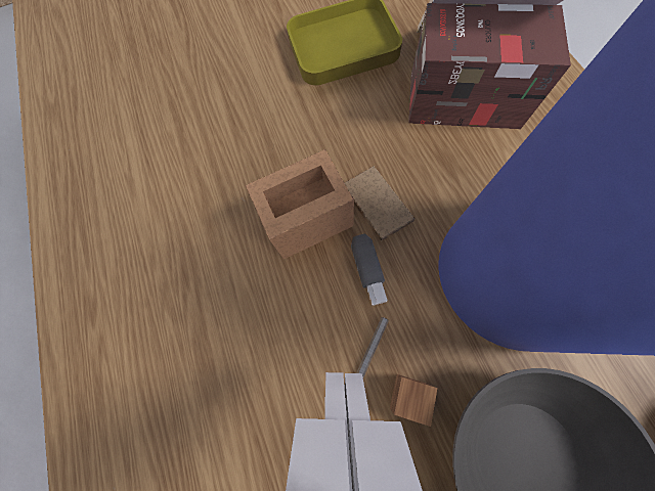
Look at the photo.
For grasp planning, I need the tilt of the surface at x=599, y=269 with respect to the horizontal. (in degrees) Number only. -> 90
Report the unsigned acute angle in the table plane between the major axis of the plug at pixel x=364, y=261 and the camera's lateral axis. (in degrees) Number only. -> 76
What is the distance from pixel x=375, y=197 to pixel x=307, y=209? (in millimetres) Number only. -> 74
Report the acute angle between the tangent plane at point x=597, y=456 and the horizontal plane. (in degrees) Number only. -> 43
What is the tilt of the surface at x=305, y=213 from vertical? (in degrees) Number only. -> 90
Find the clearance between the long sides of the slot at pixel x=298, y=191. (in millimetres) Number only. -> 23
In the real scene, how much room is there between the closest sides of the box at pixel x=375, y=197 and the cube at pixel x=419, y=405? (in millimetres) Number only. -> 103
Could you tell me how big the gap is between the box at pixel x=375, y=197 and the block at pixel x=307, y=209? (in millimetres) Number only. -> 8
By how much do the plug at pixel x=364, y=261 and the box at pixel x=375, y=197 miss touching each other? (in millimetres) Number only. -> 8
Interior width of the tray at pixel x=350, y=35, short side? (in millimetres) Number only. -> 79
